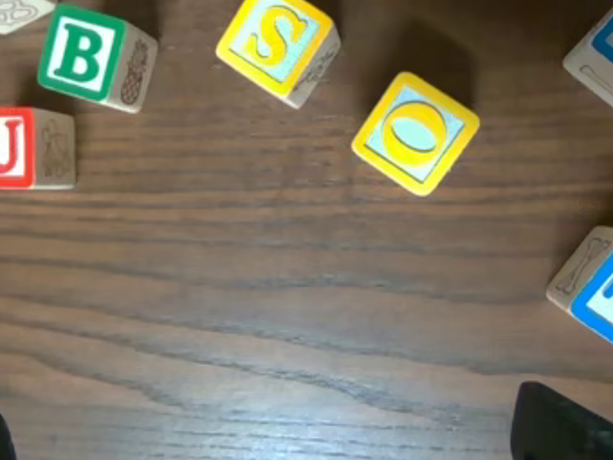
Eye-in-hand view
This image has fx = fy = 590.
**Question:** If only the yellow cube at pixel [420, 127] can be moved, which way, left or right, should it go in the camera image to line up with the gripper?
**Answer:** Left.

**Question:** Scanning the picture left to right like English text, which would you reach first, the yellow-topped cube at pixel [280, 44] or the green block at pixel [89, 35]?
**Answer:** The green block.

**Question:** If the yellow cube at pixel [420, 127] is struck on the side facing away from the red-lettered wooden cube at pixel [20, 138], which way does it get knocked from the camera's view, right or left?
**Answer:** Left.

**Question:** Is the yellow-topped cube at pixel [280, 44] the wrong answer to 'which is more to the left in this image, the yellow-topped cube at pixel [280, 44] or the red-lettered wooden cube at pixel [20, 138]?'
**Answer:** Yes.

